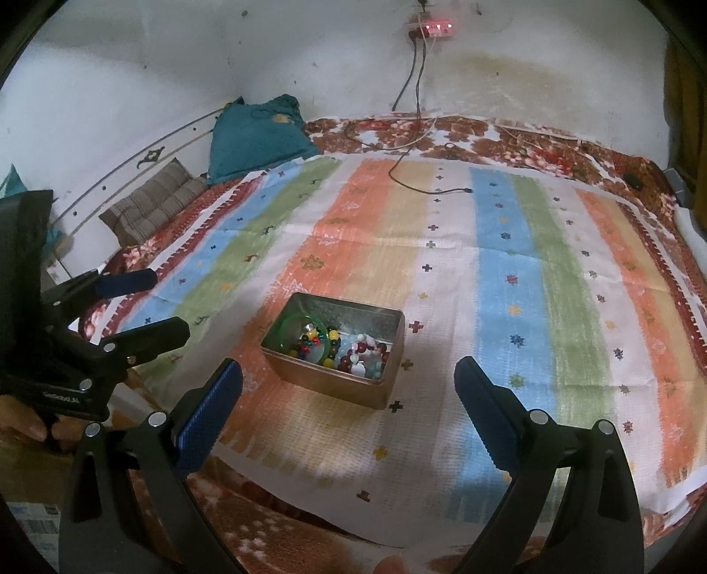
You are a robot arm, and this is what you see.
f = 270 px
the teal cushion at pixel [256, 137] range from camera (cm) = 85.6
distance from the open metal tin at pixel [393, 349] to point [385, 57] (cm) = 109.0
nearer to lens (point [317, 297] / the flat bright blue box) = no flat bright blue box in view
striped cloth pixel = [499, 283]
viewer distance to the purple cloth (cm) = not in this picture
